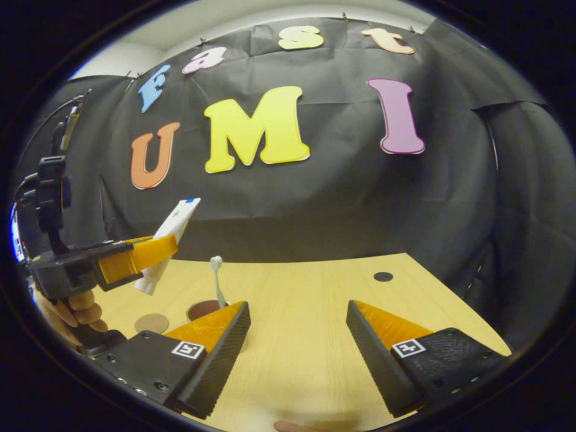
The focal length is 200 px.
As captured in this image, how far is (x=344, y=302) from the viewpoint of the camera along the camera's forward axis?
1.207 ft

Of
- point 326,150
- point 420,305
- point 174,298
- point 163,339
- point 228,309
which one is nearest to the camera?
point 163,339

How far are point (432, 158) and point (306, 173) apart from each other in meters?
0.405

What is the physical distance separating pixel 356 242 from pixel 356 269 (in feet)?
0.324

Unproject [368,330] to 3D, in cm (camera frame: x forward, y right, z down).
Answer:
(8.6, 4.7, 7.7)

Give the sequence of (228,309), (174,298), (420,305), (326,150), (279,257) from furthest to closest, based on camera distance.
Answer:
(279,257) → (326,150) → (174,298) → (420,305) → (228,309)

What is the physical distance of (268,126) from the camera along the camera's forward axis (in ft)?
1.741

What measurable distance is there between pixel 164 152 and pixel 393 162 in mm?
807

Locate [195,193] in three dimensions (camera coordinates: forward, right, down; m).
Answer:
(0.597, -0.314, -0.088)

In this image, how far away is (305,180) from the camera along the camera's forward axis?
53.5cm

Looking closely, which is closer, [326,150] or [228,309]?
[228,309]

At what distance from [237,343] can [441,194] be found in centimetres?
65.7

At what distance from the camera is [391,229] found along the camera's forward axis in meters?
0.529

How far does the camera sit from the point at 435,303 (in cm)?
27.9

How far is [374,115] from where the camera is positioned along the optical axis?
449 millimetres

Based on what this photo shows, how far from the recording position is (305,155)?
525mm

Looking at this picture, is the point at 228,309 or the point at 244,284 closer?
the point at 228,309

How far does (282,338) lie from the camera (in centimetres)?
28.0

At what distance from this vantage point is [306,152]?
0.522 meters

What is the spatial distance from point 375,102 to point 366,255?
552 millimetres

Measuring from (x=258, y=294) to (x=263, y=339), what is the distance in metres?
0.164

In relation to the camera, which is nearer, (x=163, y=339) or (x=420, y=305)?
(x=163, y=339)

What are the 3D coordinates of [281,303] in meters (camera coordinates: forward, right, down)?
(0.388, -0.017, 0.222)
